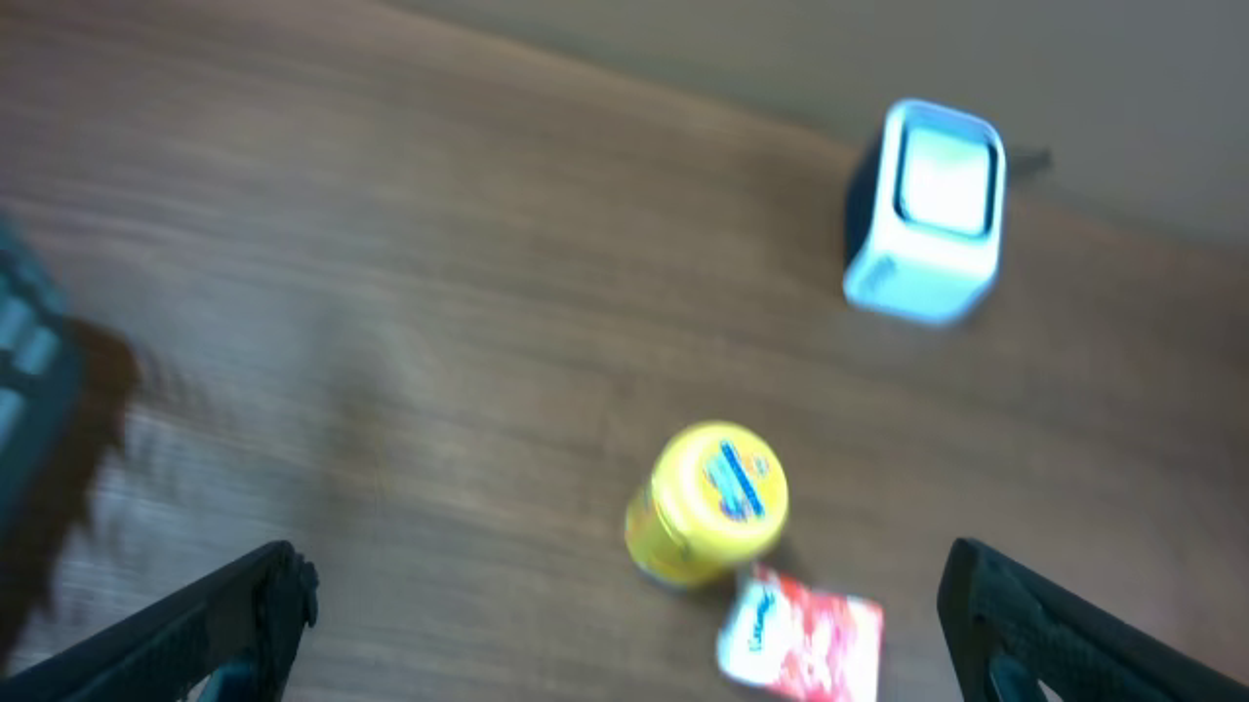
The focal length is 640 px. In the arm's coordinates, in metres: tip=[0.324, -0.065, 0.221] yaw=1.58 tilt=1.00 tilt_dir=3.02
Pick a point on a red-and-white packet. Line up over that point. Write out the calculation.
Red-and-white packet: at (801, 634)
Going straight down, the gripper lands at: (520, 674)
Error right in the picture ≈ 0.128 m
Error up in the picture ≈ 0.018 m
Picture right, in the arm's axes = (cos(yaw), sin(yaw)) = (cos(1.58), sin(1.58)) = (-0.009, 1.000)
Picture up, in the arm's axes = (-sin(yaw), cos(yaw)) = (-1.000, -0.009)
Move = error right × picture right + error up × picture up = 0.128 × (-0.009, 1.000) + 0.018 × (-1.000, -0.009) = (-0.019, 0.128) m
Goal = tip + move = (0.324, -0.065) + (-0.019, 0.128) = (0.305, 0.063) m
Length of the move = √((-0.019)² + 0.128²) = 0.129 m
Lined up already (within 0.02 m)? 0.129 ≥ 0.02, so no
